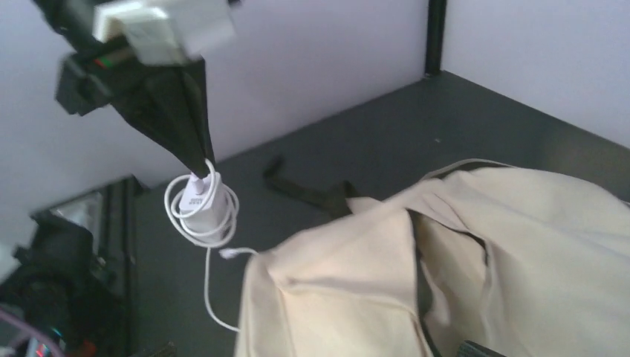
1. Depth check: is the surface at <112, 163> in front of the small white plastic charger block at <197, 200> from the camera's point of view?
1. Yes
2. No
2.
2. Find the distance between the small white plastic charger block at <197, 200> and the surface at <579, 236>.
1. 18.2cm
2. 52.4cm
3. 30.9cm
3.
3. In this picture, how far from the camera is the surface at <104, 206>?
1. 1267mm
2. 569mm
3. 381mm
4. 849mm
2.
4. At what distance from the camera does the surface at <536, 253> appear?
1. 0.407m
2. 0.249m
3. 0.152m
2.
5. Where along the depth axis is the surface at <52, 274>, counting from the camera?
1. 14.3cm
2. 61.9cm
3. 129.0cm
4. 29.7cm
4.
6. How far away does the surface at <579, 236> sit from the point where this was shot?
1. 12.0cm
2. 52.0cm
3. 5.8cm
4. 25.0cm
4.
